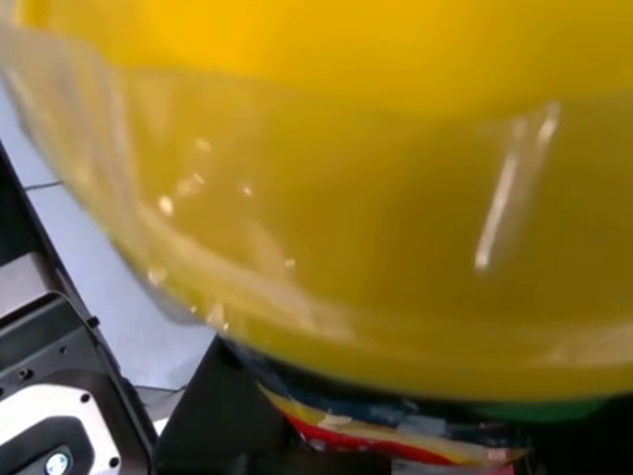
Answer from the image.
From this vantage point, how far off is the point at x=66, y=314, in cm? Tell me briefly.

Depth: 45.1 cm.

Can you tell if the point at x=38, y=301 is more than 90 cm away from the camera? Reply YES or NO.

NO.

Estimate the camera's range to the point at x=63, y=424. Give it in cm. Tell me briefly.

Close to 39.8 cm.

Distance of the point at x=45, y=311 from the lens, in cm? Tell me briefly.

Maybe 44.5 cm.

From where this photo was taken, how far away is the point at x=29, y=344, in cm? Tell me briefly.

Roughly 43.9 cm from the viewpoint.

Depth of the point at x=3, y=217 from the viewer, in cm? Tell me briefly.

49.4 cm.

